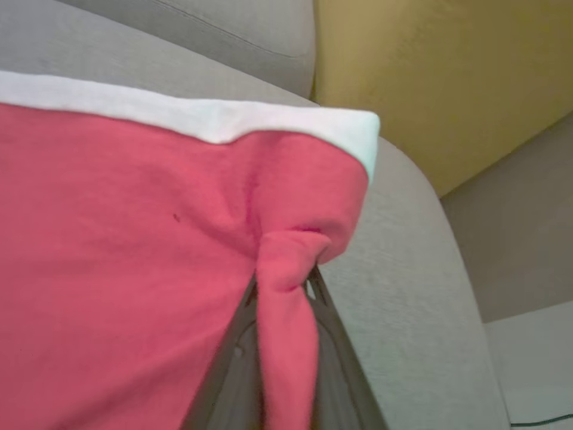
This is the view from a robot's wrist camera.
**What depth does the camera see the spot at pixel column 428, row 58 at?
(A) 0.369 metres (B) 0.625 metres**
(A)

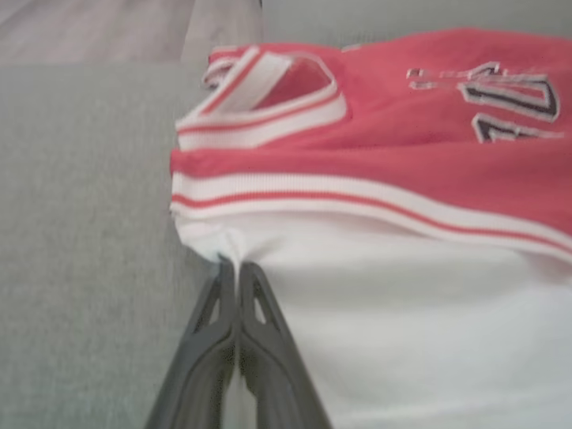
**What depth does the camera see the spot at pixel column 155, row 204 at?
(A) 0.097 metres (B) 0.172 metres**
(B)

